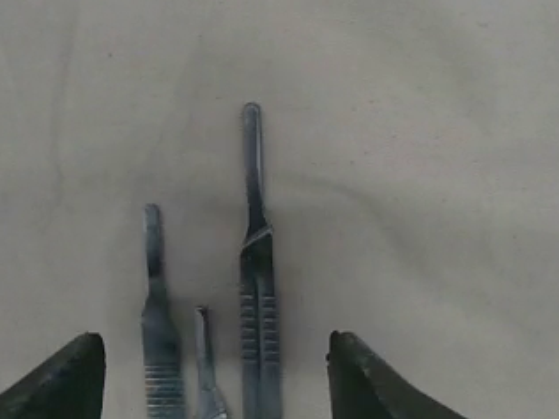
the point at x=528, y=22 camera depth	152 mm.
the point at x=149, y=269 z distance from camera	171 mm.
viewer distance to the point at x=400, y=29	153 mm.
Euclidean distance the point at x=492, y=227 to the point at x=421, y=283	22 mm.
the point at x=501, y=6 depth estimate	151 mm.
